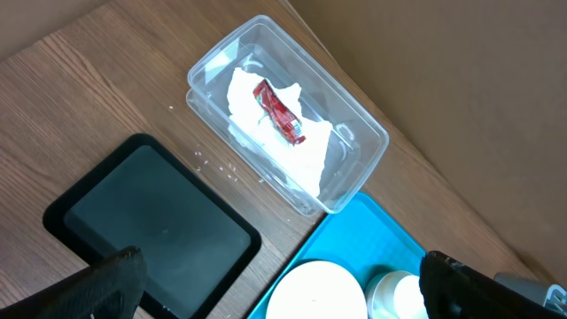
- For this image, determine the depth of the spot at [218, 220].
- 49.0 centimetres.
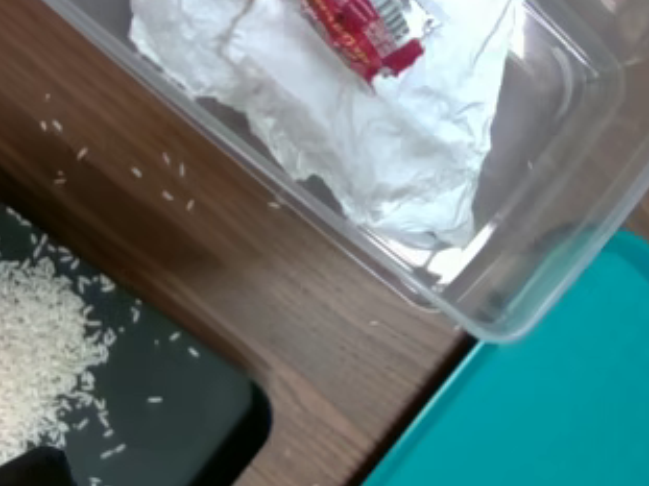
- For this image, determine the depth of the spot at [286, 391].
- 39.1 centimetres.
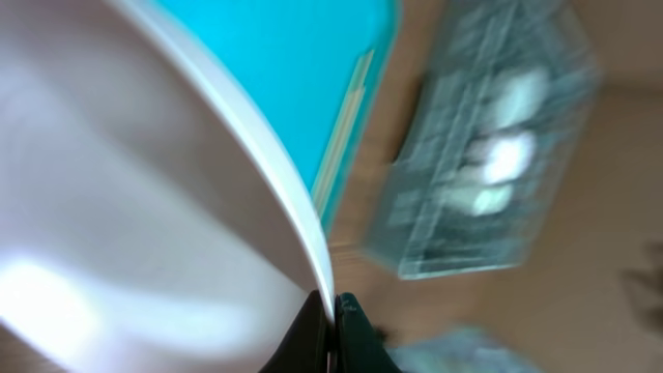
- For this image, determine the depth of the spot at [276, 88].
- 39.2 centimetres.
